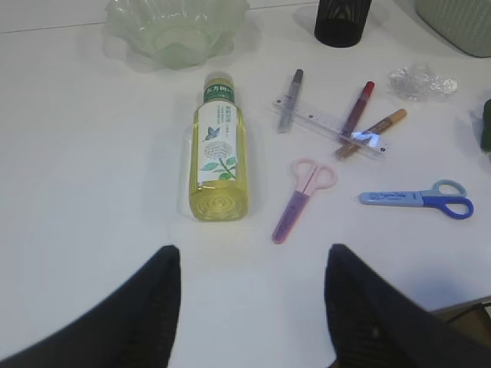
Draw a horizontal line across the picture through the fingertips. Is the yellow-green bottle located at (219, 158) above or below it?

Above.

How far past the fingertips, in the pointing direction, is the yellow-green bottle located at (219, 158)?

0.26 m.

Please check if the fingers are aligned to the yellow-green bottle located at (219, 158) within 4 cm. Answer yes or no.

No.

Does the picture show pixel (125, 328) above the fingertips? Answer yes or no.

No.

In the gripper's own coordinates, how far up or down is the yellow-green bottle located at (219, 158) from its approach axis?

Down by 0.05 m.

